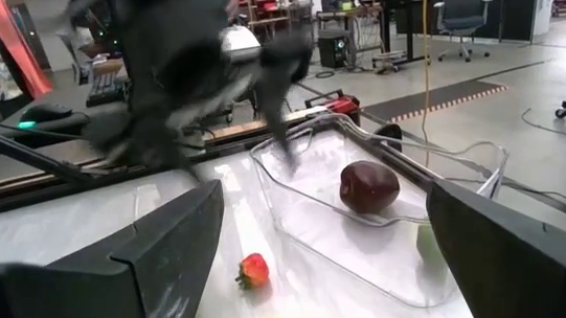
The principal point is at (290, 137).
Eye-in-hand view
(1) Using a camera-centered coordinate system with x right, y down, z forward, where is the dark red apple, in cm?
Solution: (9.5, 6.0, 40.9)
